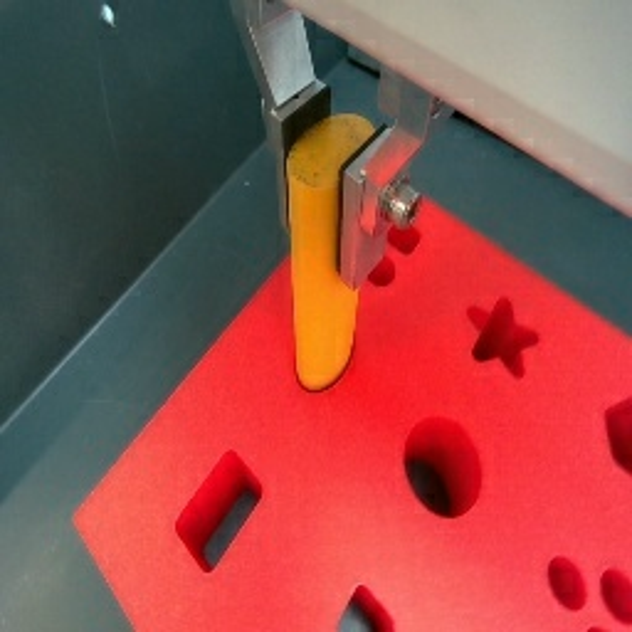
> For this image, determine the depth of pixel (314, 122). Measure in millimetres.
Approximately 134 millimetres
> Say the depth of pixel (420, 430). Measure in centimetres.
Approximately 19.2 centimetres
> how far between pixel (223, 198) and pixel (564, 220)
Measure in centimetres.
Approximately 27.7 centimetres
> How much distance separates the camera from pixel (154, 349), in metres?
Approximately 0.262 metres
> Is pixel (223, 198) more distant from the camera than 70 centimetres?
Nope
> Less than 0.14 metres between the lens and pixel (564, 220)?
Nope
